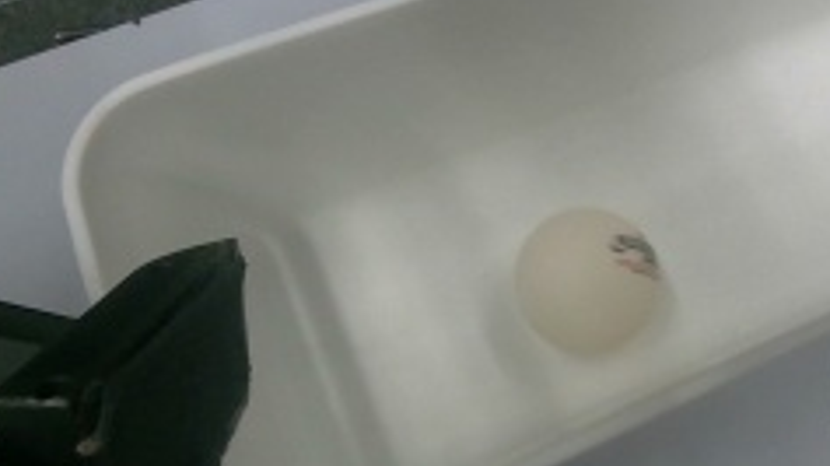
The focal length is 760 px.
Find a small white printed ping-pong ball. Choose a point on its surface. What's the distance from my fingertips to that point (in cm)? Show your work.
Where the fingertips would meet: pixel (528, 289), depth ≈ 11.2 cm
Small white printed ping-pong ball: pixel (590, 285), depth ≈ 23.3 cm
Ahead = object depth - fingertip depth = 23.3 - 11.2 = 12.1 cm
Right of the fingertips ≈ 2.8 cm
Down from the fingertips ≈ 0.6 cm
Total distance = sqrt(ahead^2 + right^2 + down^2) = sqrt(12.1^2 + 2.8^2 + 0.6^2) = 12.4 cm
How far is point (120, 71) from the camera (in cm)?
26.0
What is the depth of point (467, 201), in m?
0.24
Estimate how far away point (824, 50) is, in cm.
25.8
